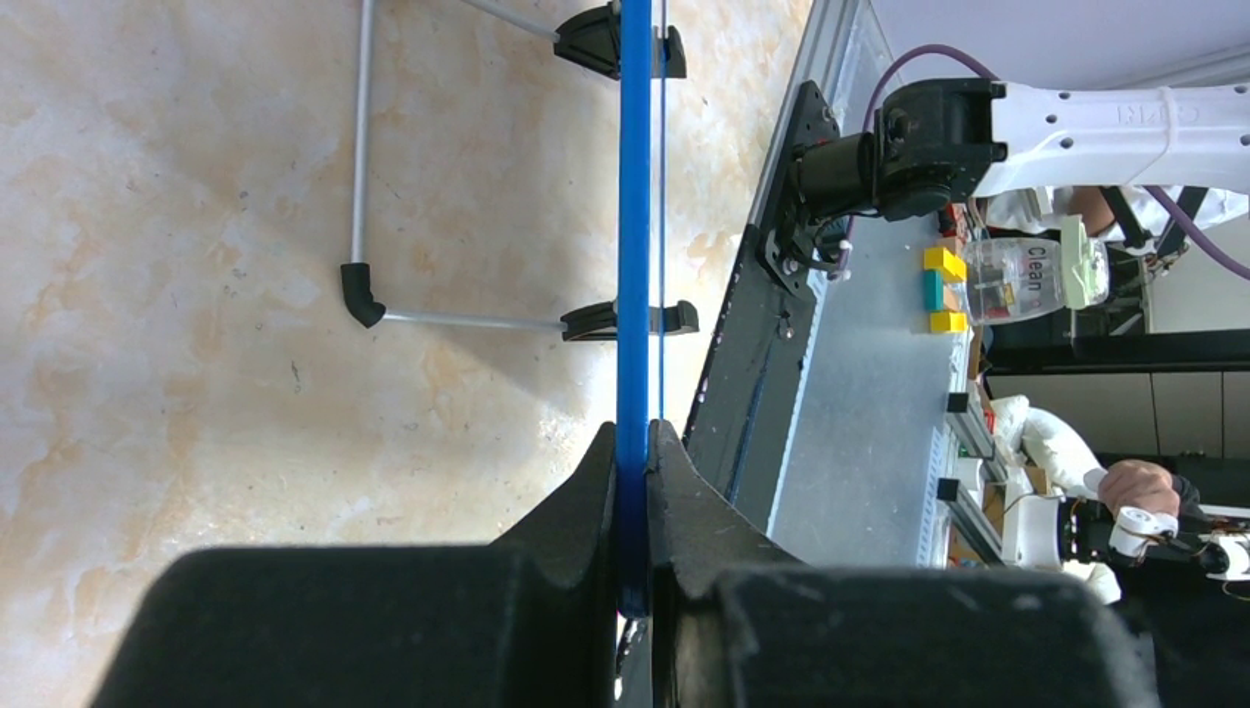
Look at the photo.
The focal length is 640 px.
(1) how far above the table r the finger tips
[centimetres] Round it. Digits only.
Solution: 15
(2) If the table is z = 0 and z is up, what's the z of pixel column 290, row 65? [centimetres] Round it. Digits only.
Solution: 0
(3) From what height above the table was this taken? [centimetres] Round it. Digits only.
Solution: 25
